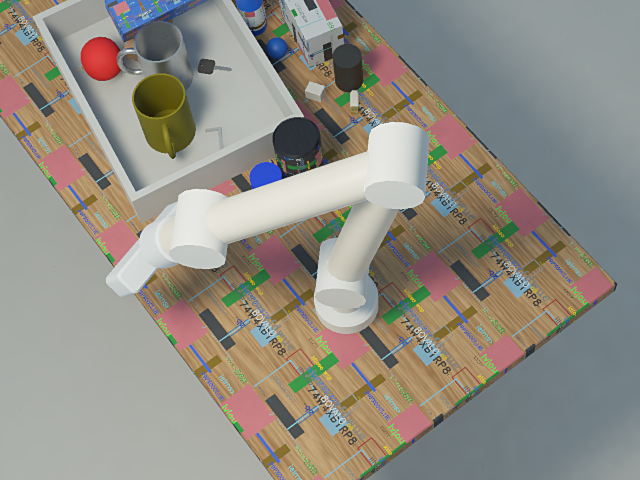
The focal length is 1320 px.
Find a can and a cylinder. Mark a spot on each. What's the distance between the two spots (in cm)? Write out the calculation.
Can: pixel (297, 146), depth ≈ 201.2 cm
Cylinder: pixel (348, 67), depth ≈ 211.3 cm
Difference in the image plane ≈ 15.5 cm
Depth difference = 211.3 − 201.2 = 10.1 cm
Total distance = √(difference in the image plane² + depth difference²) = √(15.5² + 10.1²) = 18.5 cm
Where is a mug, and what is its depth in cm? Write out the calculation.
Location: (160, 103)
Opposite edges: (151, 75), (177, 151)
Size in pixels = √((177 − 151)² + (151 − 75)²) = 80 px
Actual size ≈ 13.2 cm
Distance from the camera = focal length × actual size / size in pixels = 1320 × 13.2 / 80 = 217.8 cm
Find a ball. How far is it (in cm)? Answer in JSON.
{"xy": [276, 48], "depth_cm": 218.6}
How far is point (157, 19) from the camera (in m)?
2.133
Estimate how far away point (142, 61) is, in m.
2.107
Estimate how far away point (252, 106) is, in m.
2.175
